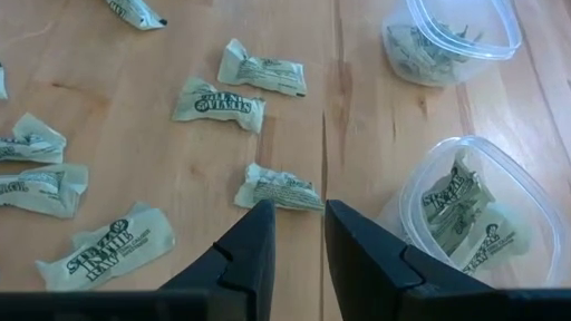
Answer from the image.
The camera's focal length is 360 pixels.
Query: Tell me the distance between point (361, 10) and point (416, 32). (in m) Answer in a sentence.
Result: The distance from point (361, 10) to point (416, 32) is 0.075 m.
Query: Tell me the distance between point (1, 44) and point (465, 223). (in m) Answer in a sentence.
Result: The distance from point (1, 44) to point (465, 223) is 0.278 m.
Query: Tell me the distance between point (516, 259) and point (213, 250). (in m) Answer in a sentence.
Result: The distance from point (516, 259) to point (213, 250) is 0.253 m.
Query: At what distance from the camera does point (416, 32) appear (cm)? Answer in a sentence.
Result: From the viewpoint of this photo, point (416, 32) is 25.1 cm away.
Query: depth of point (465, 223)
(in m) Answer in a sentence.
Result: Point (465, 223) lies at roughly 0.203 m from the camera.
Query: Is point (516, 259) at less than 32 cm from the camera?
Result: Yes.
